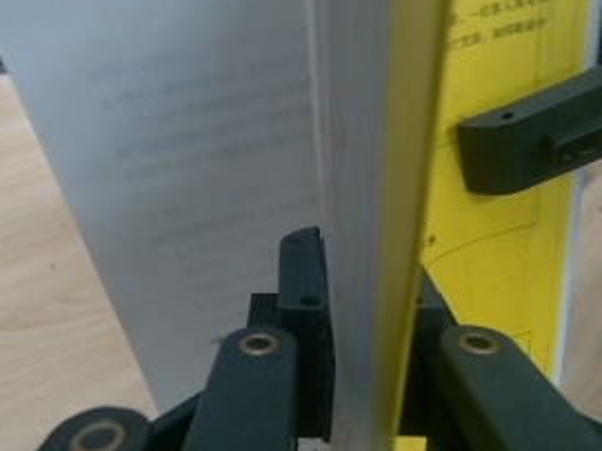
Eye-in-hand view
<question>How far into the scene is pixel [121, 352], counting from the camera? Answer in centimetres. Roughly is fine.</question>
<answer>23 cm</answer>
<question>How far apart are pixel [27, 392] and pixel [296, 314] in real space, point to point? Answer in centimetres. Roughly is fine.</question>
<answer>19 cm</answer>
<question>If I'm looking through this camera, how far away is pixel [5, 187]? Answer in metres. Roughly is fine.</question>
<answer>0.30 m</answer>
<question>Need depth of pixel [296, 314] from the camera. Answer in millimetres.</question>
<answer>79 mm</answer>
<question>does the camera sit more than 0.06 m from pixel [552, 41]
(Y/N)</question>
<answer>Y</answer>
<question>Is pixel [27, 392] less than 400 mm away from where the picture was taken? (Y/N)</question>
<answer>Y</answer>
